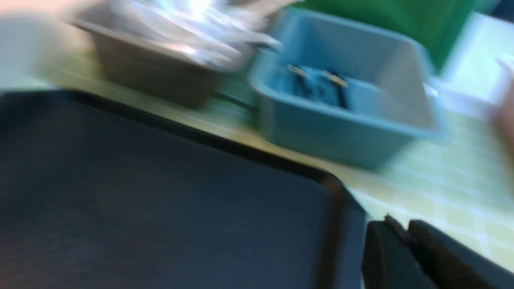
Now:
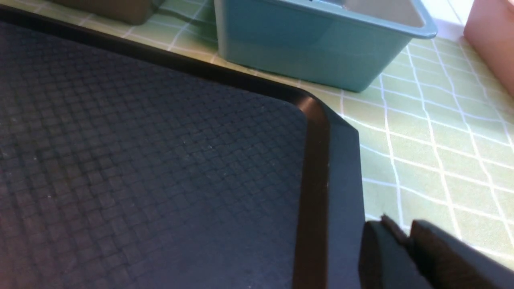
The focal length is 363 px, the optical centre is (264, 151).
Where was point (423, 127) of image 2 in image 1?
[432, 207]
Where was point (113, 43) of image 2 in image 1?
[178, 128]
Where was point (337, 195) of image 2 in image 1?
[348, 274]
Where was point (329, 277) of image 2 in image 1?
out of view
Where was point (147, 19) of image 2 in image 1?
[204, 102]
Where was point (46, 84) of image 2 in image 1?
[128, 164]
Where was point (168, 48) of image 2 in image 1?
[220, 130]
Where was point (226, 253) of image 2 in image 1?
out of view
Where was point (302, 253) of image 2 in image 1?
out of view
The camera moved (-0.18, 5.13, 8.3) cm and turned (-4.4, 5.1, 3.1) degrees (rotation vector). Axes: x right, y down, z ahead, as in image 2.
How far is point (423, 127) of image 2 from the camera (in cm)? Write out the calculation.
Match in image 1: (432, 207)
Lens distortion: small
Without the rotation = (432, 207) rotated by (4.4, -5.1, -3.1) degrees = (395, 169)
Disparity in y = 169 − 127 = 42 px
Pixels from centre = 169 − 151 = 18 px
Depth = (focal length × move down − pixels from centre × move ahead) / disparity = (363 × 5.13 − 18 × 8.3) / 42 = (1862.19 − 149.4) / 42 = 1712.79 / 42 = 40.8 cm
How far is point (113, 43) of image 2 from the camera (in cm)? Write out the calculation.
Match in image 1: (178, 128)
Lens distortion: small
Without the rotation = (178, 128) rotated by (4.4, -5.1, -3.1) degrees = (140, 105)
Disparity in y = 105 − 43 = 62 px
Pixels from centre = 105 − 151 = -46 px
Depth = (focal length × move down − pixels from centre × move ahead) / disparity = (363 × 5.13 − (-46) × 8.3) / 62 = (1862.19 − (-381.8)) / 62 = 2243.99 / 62 = 36.2 cm
